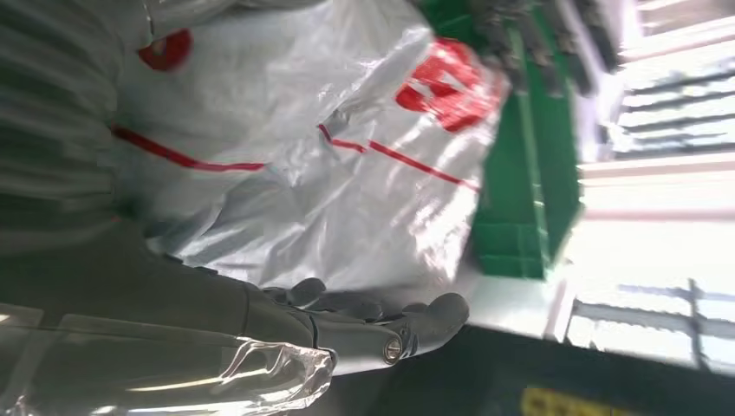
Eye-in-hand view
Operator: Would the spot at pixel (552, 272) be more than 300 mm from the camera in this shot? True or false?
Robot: True.
